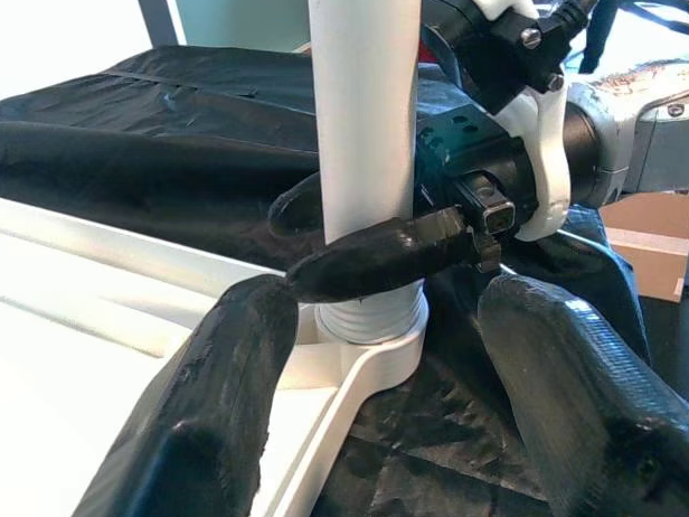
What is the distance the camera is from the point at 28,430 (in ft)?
0.643

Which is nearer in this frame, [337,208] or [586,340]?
[586,340]

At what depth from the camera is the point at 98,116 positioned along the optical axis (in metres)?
0.491

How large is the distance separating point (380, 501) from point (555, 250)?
0.160 m

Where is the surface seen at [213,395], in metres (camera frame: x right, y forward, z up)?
(-0.018, 0.063, -0.019)

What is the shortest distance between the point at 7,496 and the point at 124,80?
551 mm

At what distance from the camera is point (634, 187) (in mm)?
200

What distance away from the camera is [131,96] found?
1.769 ft

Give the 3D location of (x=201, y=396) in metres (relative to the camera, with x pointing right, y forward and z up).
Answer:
(-0.019, 0.062, -0.019)

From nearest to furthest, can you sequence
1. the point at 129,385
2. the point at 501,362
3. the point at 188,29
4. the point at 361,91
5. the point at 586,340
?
the point at 586,340, the point at 501,362, the point at 361,91, the point at 129,385, the point at 188,29

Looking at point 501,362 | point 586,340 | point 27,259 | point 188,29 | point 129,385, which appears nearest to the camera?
point 586,340

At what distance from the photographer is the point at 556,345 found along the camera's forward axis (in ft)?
0.232

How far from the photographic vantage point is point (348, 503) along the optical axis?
0.180m

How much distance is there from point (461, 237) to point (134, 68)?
2.076 ft

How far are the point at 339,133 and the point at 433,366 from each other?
0.123 metres

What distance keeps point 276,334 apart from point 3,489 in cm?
16.4

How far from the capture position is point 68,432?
0.637 feet

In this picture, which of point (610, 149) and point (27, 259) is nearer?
point (610, 149)

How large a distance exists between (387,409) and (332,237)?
8.3 cm

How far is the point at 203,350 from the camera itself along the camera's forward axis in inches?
2.70

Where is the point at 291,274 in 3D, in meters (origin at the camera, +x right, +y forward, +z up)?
(-0.021, 0.184, -0.006)

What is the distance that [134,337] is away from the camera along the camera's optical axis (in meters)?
0.229

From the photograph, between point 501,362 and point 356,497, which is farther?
point 356,497
